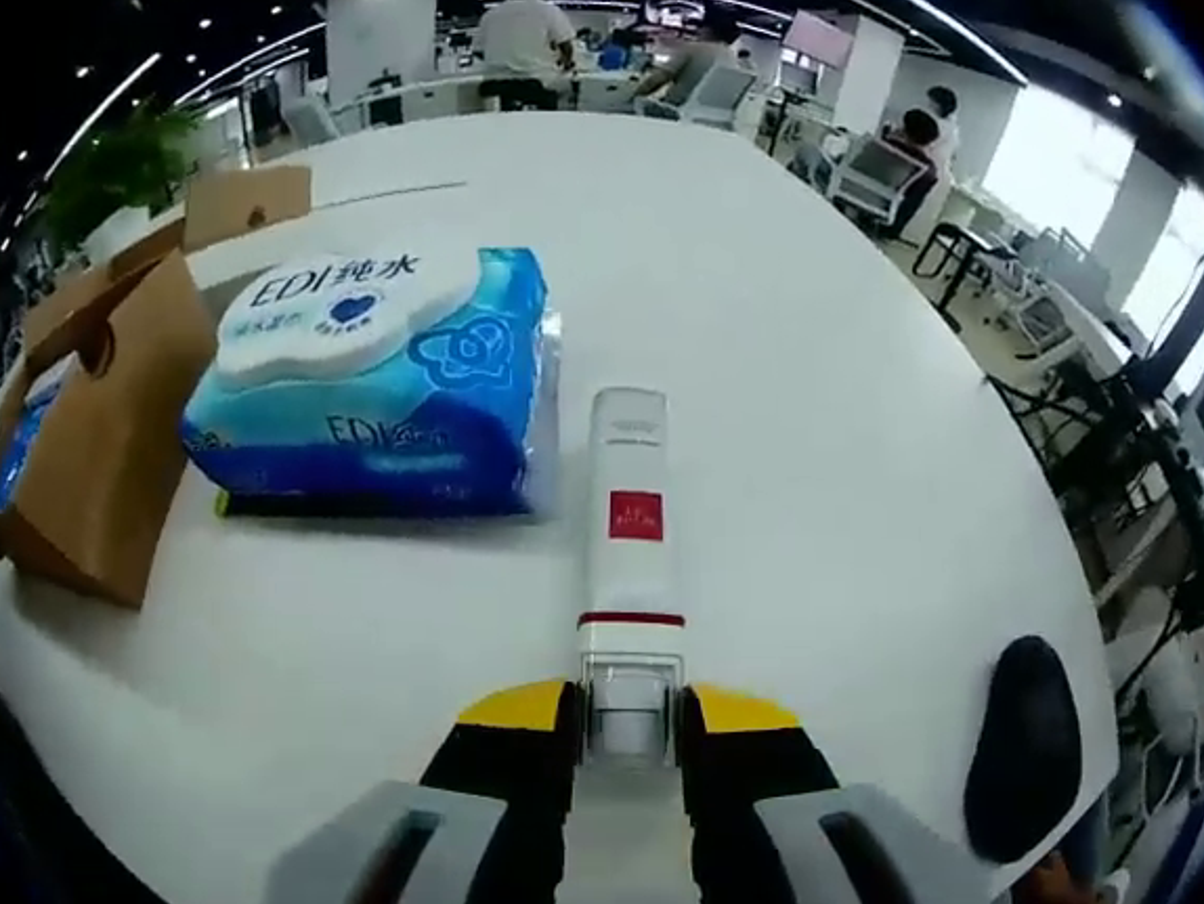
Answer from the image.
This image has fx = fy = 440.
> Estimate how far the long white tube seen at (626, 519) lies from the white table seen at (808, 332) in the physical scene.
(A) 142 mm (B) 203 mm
(B)
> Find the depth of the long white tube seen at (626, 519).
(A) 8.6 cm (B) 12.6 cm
(B)
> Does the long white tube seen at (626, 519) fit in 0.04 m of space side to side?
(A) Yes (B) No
(A)
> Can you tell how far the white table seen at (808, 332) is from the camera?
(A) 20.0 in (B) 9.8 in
(B)
